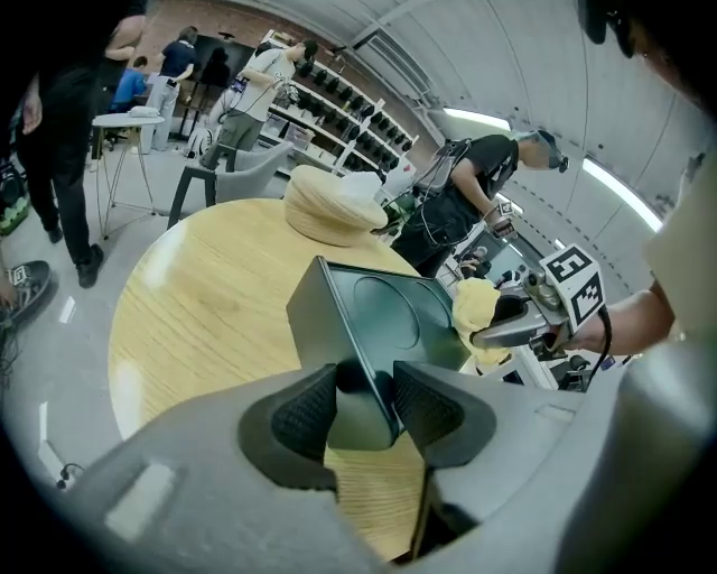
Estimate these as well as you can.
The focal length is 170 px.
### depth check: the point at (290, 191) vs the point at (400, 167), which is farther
point at (400, 167)

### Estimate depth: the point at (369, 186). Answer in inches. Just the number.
11.5

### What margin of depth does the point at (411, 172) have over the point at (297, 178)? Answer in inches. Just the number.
123.0

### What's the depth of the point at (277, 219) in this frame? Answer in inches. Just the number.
10.8

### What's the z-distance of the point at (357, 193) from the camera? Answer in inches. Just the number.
11.6

